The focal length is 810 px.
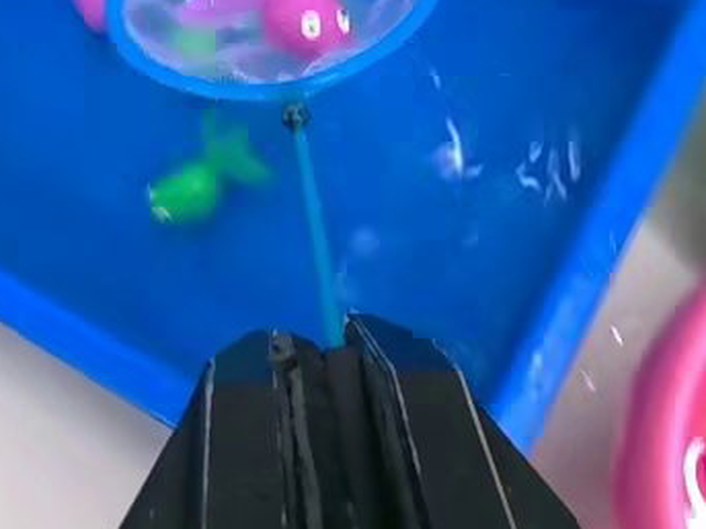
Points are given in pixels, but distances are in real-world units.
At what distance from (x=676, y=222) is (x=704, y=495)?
0.07 metres

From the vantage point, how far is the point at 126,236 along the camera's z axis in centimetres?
24.3

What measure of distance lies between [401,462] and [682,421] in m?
0.10

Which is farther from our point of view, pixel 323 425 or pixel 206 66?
pixel 206 66

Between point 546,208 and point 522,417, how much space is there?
0.09 metres

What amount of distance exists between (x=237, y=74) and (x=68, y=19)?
0.12 meters

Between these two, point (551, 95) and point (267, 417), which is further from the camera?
point (551, 95)

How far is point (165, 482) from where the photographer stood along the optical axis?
64 millimetres

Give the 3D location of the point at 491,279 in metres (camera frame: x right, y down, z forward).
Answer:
(0.038, 0.004, 0.228)

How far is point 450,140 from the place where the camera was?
24.4 cm

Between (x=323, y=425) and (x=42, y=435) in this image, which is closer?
(x=323, y=425)

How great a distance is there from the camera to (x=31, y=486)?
235mm

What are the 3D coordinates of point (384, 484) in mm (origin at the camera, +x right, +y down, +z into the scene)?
(2, 18, 65)

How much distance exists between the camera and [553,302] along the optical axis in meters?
0.17

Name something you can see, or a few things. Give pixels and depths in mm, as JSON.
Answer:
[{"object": "pink plastic fish", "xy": [298, 11], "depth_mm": 187}]

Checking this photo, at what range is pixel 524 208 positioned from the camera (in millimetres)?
234

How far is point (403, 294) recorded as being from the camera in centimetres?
22.9

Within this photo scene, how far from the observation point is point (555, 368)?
0.16m
